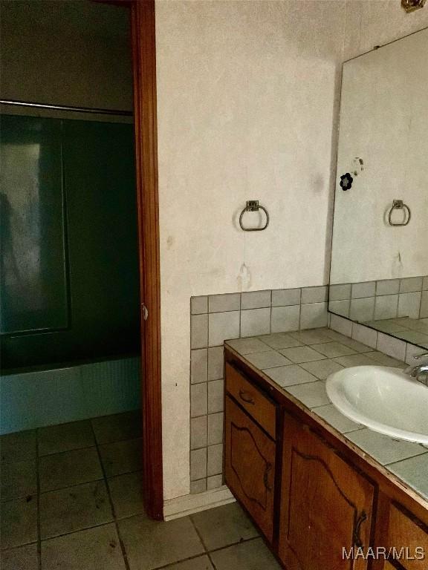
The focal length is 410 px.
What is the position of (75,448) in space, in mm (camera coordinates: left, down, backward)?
(803, 949, -2381)

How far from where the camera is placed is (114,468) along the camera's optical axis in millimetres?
2205

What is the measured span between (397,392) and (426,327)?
31 cm

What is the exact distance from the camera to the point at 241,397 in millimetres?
1668

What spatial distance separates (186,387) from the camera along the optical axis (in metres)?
1.79

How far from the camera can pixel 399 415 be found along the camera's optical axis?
1.36 metres

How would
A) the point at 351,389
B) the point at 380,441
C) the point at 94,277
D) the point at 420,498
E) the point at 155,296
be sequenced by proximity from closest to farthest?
the point at 420,498 < the point at 380,441 < the point at 351,389 < the point at 155,296 < the point at 94,277

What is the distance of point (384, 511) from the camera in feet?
3.16

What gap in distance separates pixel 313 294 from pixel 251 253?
38 centimetres

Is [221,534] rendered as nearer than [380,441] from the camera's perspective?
No

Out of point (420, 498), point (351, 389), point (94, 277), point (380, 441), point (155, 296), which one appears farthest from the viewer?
point (94, 277)

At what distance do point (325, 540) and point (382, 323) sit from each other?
2.83 ft

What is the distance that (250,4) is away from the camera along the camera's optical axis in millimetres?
1600

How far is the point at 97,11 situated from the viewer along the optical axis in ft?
7.79

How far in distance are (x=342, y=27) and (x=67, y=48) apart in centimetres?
176

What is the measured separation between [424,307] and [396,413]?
17.0 inches

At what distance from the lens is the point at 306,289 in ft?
6.31

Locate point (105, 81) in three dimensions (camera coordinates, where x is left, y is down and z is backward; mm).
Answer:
(722, -1362, -2744)

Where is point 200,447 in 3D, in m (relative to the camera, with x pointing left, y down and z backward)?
(0.06, 0.74, -1.87)

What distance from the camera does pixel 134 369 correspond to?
2.80m

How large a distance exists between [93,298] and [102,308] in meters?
0.10
